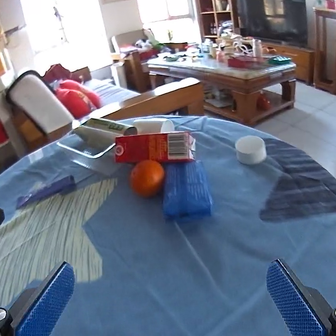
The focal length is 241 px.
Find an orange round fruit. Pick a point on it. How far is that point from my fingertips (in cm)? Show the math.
Where the fingertips would meet: pixel (169, 265), depth ~ 12.9 cm
Orange round fruit: pixel (147, 177), depth ~ 24.6 cm
Ahead = object depth - fingertip depth = 24.6 - 12.9 = 11.7 cm
Right of the fingertips ~ -2.2 cm
Down from the fingertips ~ -5.8 cm
Distance = sqrt(ahead**2 + right**2 + down**2) = sqrt(11.7**2 + (-2.2)**2 + (-5.8)**2) = 13.2 cm
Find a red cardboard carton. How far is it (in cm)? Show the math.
Location: (155, 148)
Edges: (114, 148), (194, 146)
Size in pixels = sqrt((194 - 114)**2 + (148 - 146)**2) = 80 px
Real size ~ 9.1 cm
Depth = focal length * real size / size in pixels = 241 * 9.1 / 80 = 27.4 cm
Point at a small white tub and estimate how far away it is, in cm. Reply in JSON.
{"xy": [251, 150], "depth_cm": 26.1}
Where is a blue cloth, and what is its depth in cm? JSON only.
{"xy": [302, 243], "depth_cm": 17.9}
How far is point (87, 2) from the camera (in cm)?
249.3
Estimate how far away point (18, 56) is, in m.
2.402
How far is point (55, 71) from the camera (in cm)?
226.6
